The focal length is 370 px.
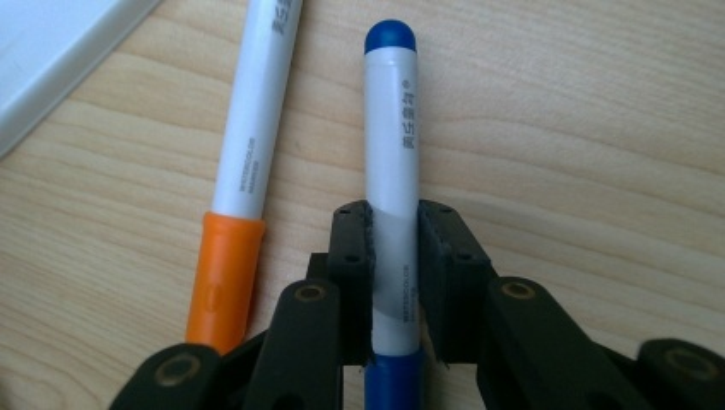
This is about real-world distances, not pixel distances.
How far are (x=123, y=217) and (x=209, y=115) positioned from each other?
44 millimetres

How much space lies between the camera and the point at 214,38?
0.119 metres

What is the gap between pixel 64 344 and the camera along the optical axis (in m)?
0.123

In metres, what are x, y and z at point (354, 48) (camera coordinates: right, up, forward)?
(-0.002, 0.048, 0.115)

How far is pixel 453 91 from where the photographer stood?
0.368 feet

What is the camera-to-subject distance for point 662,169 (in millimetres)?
106

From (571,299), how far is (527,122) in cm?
5.4

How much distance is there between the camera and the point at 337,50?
4.54 inches

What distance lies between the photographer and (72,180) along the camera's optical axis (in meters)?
0.123

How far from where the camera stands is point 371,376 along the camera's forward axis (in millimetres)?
86

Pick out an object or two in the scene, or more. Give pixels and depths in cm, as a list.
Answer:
- orange-capped marker [248,128]: 10.3 cm

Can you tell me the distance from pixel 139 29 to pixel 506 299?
13.6 cm

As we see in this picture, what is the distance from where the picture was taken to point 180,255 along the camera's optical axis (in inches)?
4.71

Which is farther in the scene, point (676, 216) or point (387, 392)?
point (676, 216)

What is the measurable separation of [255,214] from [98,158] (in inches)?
2.44

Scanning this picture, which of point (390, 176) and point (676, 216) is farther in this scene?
point (676, 216)

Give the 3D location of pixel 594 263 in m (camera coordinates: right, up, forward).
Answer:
(0.068, -0.017, 0.108)
